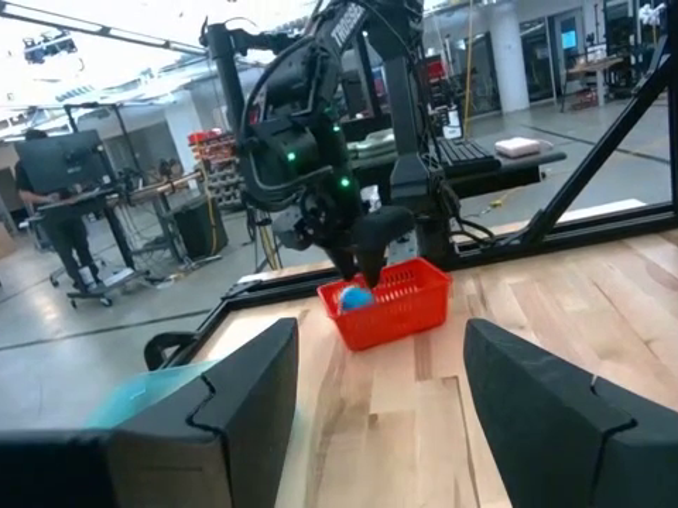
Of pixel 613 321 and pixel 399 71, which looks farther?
pixel 399 71

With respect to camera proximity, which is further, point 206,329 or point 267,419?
point 206,329

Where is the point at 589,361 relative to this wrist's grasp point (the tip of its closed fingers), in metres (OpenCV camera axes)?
(0.232, 0.084, 0.328)

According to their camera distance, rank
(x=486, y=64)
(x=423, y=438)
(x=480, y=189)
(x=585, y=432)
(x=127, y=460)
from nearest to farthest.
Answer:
(x=127, y=460) → (x=585, y=432) → (x=423, y=438) → (x=480, y=189) → (x=486, y=64)

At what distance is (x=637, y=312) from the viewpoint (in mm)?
493

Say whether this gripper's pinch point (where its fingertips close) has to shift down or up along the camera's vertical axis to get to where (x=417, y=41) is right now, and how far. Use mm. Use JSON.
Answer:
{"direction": "up", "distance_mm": 325}

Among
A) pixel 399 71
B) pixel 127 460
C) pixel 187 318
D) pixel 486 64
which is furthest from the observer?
pixel 486 64

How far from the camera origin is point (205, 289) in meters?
3.594

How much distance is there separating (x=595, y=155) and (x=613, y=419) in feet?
2.259

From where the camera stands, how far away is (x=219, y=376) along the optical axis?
0.242 ft

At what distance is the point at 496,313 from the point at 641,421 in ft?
1.749

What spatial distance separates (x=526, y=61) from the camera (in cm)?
446.5

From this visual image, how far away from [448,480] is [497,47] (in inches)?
189.83

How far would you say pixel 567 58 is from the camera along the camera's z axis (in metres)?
4.452

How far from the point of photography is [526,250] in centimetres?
70.4

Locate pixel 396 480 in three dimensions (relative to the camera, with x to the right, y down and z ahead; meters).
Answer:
(0.047, 0.185, 0.369)

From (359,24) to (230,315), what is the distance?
0.495 metres

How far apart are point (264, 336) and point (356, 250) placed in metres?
0.436

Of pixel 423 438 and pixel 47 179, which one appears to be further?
pixel 47 179

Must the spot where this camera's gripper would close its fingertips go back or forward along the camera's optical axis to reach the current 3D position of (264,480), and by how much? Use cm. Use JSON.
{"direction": "back", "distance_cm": 3.3}

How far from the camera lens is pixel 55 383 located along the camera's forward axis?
8.646 ft

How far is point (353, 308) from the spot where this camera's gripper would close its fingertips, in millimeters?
493

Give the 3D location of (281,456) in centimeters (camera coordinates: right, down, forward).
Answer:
(-1.1, 3.9, 8.8)

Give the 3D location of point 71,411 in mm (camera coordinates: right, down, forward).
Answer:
(-1353, 796, 2289)

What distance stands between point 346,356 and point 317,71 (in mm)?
330

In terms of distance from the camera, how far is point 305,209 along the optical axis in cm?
49.9

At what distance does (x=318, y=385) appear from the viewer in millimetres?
516
